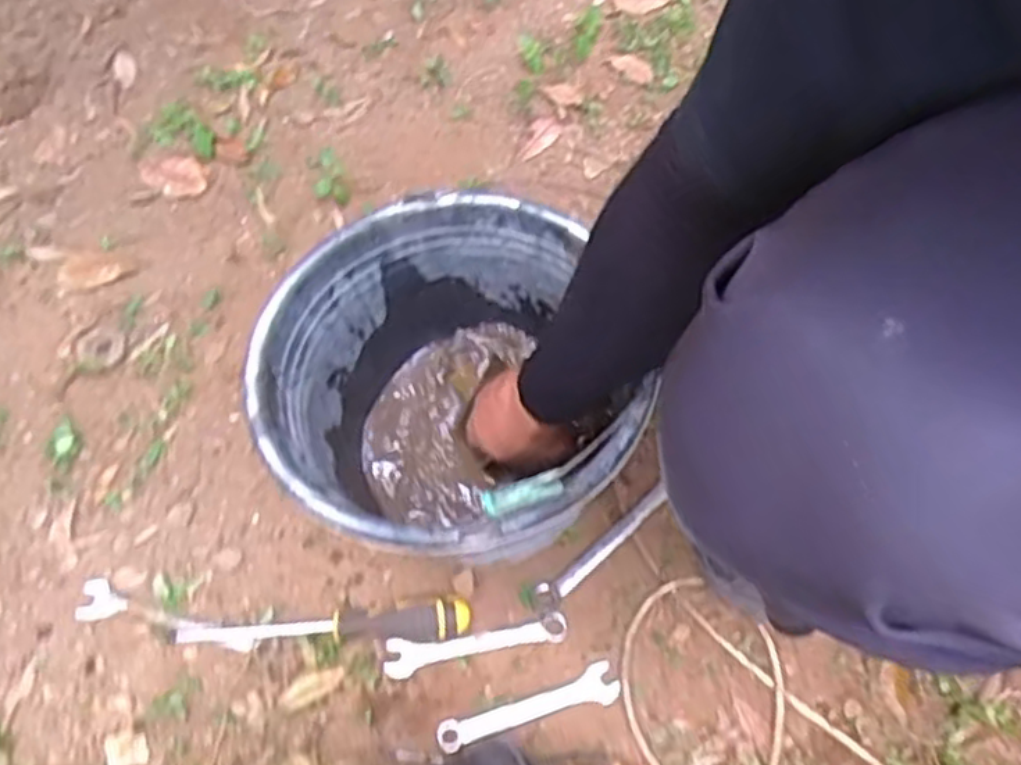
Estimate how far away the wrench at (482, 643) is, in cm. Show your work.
Opposite edges: (383, 662), (567, 631)
Physical size across the view ≈ 15.1 cm
Size in pixels = √((567 − 383)² + (662 − 631)²) = 187 px
Focal length ≈ 860 px
Distance = focal length × physical size / size in pixels = 860 × 15.1 / 187 = 69.4 cm
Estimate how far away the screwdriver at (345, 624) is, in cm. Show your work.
Opposite edges: (172, 641), (472, 616)
Physical size across the view ≈ 23.9 cm
Size in pixels = √((472 − 172)² + (641 − 616)²) = 301 px
Distance = focal length × physical size / size in pixels = 860 × 23.9 / 301 = 68.3 cm
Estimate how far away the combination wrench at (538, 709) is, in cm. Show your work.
Opposite edges: (439, 747), (616, 678)
Physical size across the view ≈ 14.7 cm
Size in pixels = √((616 − 439)² + (747 − 678)²) = 190 px
Distance = focal length × physical size / size in pixels = 860 × 14.7 / 190 = 66.5 cm
